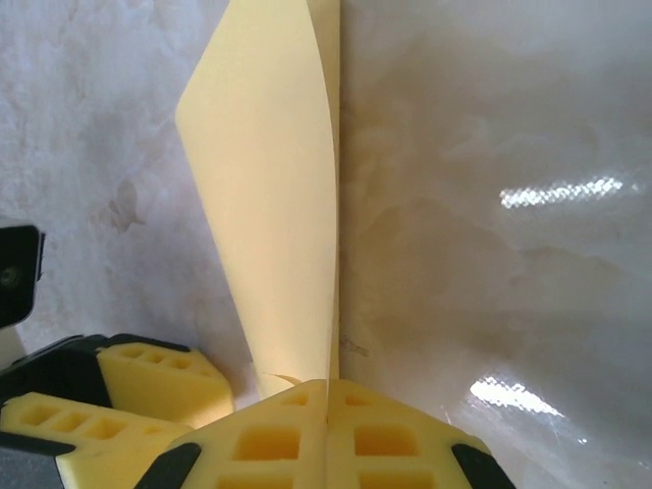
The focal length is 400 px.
> Does the spot at pixel <618, 122> appear closer to the camera than the spot at pixel <79, 450> in this picture? Return a boolean.
true
> Does the spot at pixel <334, 286> appear closer to the camera than the spot at pixel <454, 231> in this picture? Return a boolean.
false
> Does the spot at pixel <207, 445> appear closer to the camera than the spot at pixel <386, 250> in this picture? Return a boolean.
true
